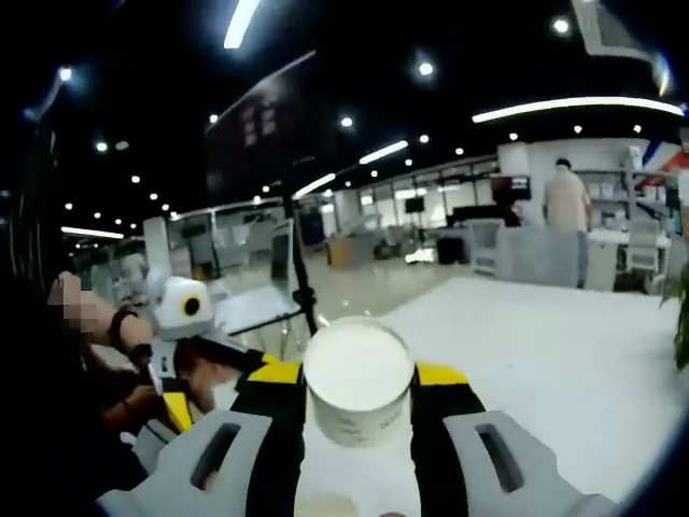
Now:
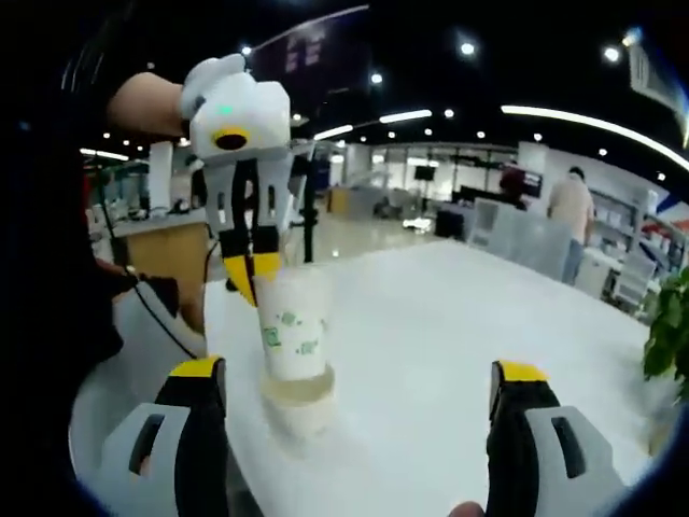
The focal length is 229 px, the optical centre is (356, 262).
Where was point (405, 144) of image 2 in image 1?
[389, 180]
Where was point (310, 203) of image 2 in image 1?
[304, 281]
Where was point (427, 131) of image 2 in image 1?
[408, 162]
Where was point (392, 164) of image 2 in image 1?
[381, 202]
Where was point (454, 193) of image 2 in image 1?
[448, 217]
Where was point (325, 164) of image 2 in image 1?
[317, 216]
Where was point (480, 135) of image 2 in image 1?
[459, 151]
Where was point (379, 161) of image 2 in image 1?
[368, 202]
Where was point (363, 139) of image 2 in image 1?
[348, 184]
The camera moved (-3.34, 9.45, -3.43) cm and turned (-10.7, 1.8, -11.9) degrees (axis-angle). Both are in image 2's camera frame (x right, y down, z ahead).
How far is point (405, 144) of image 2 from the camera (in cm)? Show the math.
Same point in image 1: (389, 180)
Lens distortion: too large to triangulate
Depth by eye ≈ 548.7 cm
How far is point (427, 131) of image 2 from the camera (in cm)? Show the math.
Same point in image 1: (408, 162)
Lens distortion: too large to triangulate
Depth by eye ≈ 513.0 cm
